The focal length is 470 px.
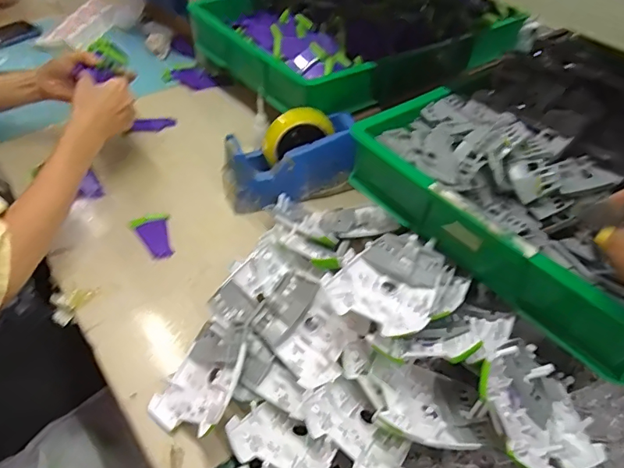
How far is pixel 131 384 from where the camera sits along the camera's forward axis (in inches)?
19.20

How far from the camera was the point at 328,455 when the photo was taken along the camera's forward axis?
414mm

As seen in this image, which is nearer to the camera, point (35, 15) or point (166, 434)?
point (166, 434)

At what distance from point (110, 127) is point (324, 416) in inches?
18.28

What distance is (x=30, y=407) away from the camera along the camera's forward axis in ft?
2.222

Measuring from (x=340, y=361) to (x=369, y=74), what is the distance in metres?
0.460

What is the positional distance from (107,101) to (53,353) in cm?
35.0

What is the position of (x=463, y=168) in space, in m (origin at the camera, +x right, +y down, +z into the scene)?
(0.166, -0.072, 0.515)

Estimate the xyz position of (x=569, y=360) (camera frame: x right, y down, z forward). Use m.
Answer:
(0.260, 0.128, 0.476)

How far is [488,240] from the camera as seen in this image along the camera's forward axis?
0.441m

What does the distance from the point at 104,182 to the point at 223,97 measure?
297 mm

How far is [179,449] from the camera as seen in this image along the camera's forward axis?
44.4 centimetres

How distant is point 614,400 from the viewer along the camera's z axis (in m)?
0.434

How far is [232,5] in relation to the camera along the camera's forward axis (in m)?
0.846

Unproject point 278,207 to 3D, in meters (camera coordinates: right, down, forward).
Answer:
(-0.045, -0.037, 0.648)

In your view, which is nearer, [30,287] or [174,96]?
[30,287]

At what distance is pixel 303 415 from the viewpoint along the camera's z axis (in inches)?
16.93

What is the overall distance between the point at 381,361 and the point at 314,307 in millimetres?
91

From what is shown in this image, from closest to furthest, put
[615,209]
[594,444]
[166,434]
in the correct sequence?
1. [615,209]
2. [594,444]
3. [166,434]

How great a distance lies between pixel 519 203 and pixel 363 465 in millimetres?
303

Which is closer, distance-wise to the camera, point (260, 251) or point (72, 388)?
point (260, 251)

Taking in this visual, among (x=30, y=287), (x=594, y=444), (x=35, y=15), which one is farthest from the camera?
(x=35, y=15)

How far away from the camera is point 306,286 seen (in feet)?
1.656
